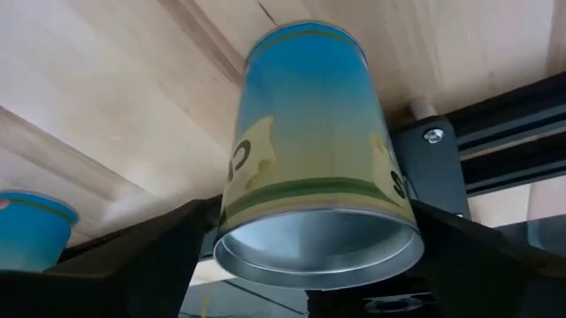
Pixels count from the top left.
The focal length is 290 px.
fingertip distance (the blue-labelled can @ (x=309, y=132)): 3.2 cm.
